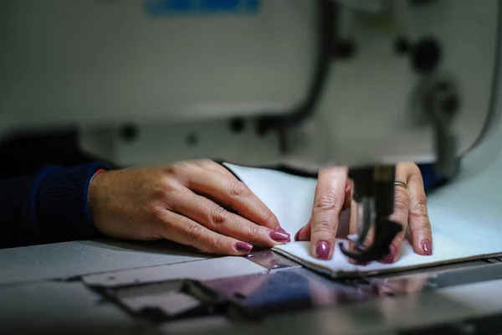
Question: Based on this photo, what's the distance between the presser foot at [378, 242] and the spot at [0, 54]? In millimeters, please.
Answer: 307 millimeters.

Question: What is the distance between the camera and the presser foot? In millimeters, please.
Answer: 811 millimeters.

Question: The spot at [27, 161] is how far from the camera? In millimeters, please.
Answer: 1195 millimeters.

Question: Need to know if the spot at [0, 54] is further from the camera than the spot at [221, 229]. (yes/no)
Answer: No.

Question: Quick one: depth of the spot at [427, 77]? In millimeters, please.
Answer: 735 millimeters.

Question: Distance of the spot at [221, 229] relative to the spot at [427, 77]? In millimeters, please.
Answer: 272 millimeters.

